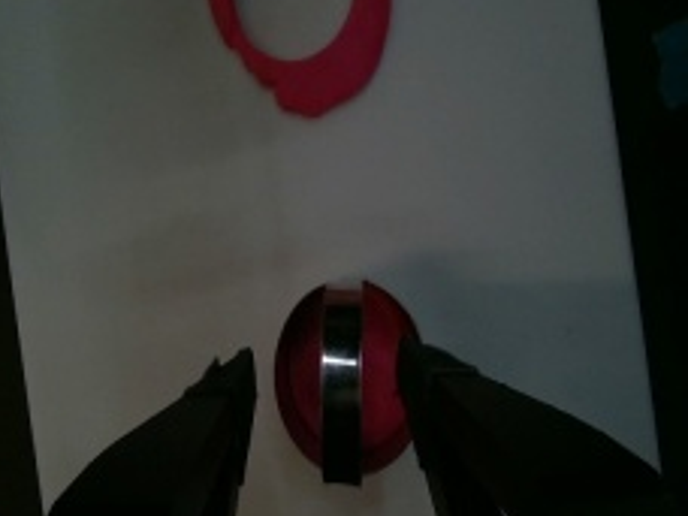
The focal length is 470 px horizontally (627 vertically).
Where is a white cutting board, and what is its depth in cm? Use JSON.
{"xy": [164, 215], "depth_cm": 21.1}
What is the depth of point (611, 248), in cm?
19.0
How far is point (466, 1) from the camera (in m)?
0.195
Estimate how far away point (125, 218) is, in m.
0.213
